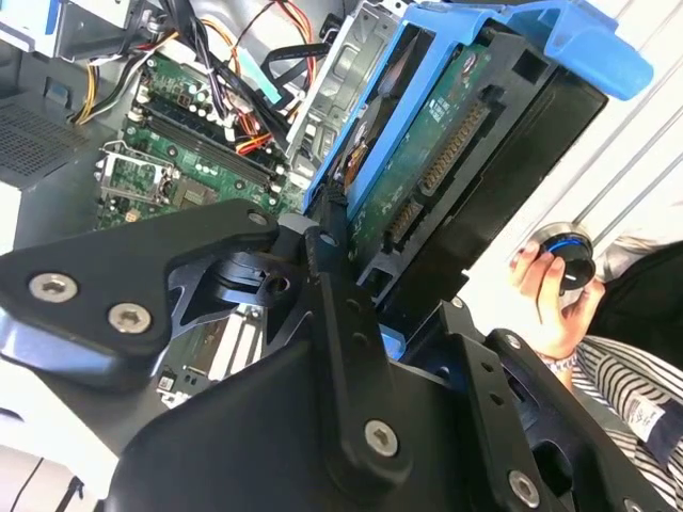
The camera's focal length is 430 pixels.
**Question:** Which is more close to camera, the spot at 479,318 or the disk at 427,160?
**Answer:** the disk at 427,160

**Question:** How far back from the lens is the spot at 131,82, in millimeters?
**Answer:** 403 millimeters

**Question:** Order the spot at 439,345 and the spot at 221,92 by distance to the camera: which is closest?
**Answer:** the spot at 439,345

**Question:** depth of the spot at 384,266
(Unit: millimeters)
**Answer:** 118 millimeters

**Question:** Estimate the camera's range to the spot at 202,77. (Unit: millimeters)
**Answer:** 398 millimeters

